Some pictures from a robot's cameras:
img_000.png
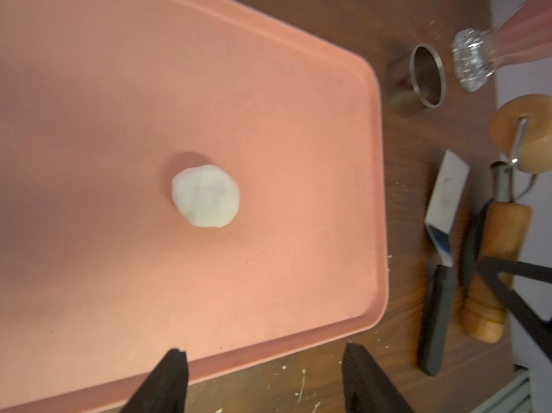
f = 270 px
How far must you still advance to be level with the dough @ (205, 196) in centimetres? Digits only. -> 10.3
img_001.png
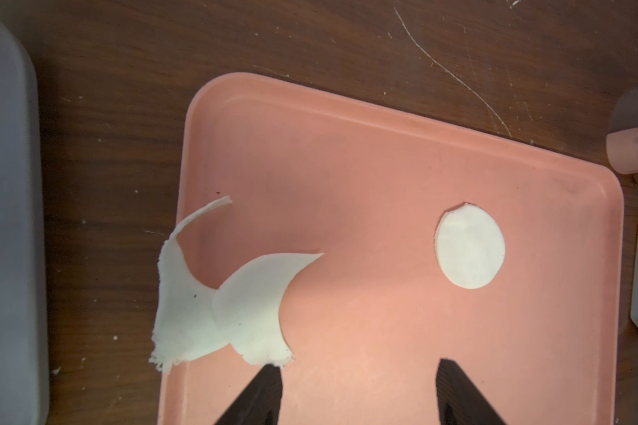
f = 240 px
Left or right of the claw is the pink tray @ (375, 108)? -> right
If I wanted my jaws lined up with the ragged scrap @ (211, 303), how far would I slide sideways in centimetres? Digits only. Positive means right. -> -8.0
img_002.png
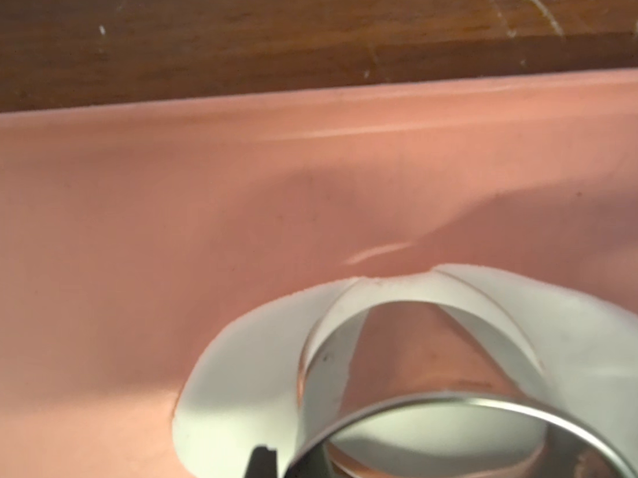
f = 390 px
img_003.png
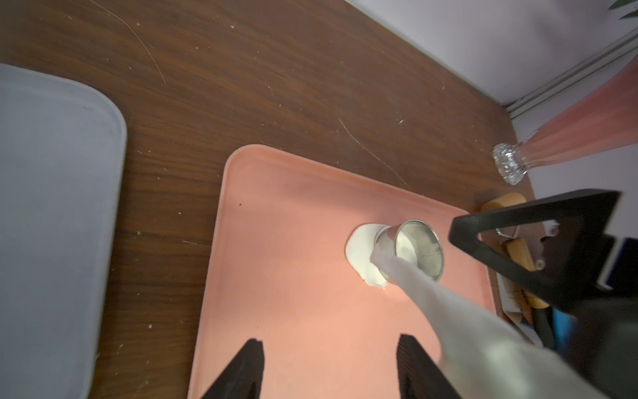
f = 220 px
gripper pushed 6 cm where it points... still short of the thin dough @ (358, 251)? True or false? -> true
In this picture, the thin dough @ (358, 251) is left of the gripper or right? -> right
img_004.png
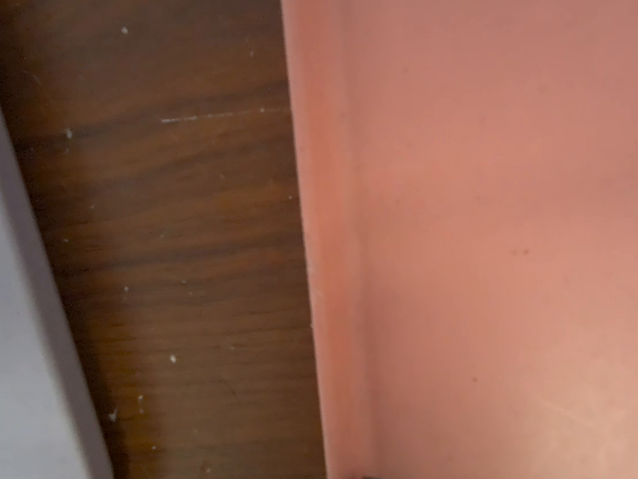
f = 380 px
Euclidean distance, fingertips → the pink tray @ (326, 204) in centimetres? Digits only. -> 6.3
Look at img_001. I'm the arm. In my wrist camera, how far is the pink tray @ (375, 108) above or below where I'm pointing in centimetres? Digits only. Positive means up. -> 8.1
